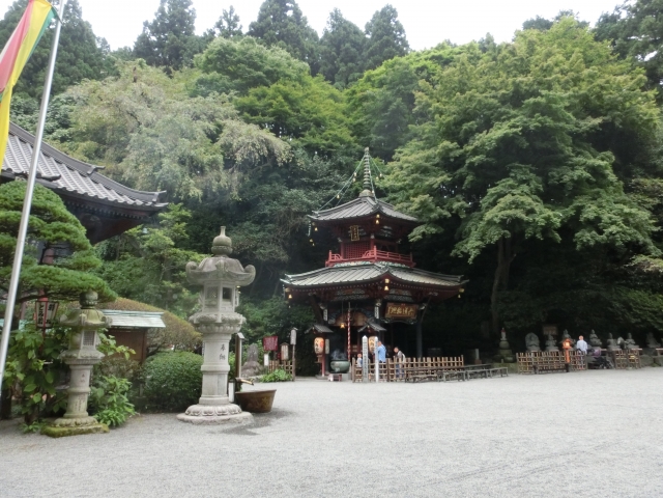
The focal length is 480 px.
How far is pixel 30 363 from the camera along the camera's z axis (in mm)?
7797

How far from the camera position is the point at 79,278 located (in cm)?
774

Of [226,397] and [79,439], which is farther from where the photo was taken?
[226,397]

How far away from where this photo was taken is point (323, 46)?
5012cm

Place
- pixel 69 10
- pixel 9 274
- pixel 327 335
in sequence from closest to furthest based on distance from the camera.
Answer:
1. pixel 9 274
2. pixel 327 335
3. pixel 69 10

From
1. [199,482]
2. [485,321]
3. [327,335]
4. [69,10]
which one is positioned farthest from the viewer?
[69,10]

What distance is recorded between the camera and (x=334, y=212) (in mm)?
25109

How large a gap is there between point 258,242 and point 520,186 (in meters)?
14.7

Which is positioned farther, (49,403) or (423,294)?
(423,294)

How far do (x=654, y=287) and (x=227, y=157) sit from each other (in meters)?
25.1

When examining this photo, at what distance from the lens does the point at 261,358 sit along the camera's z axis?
80.2 ft

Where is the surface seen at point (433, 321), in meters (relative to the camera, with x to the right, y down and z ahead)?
(6.00, 4.23, 28.16)

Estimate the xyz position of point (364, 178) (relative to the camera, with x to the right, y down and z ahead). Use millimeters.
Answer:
(1934, -4145, 28375)

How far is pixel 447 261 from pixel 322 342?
11.1 m

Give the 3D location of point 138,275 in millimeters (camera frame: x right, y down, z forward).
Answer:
(-9528, 1303, 23609)

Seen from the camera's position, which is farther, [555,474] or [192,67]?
[192,67]

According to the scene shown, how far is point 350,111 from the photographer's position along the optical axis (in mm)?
38438

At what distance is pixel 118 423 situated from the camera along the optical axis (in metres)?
8.44

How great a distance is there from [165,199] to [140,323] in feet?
50.4

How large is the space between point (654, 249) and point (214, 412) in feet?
66.8

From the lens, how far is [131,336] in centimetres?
1176

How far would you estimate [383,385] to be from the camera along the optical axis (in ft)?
52.6

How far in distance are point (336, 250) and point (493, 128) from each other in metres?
12.6
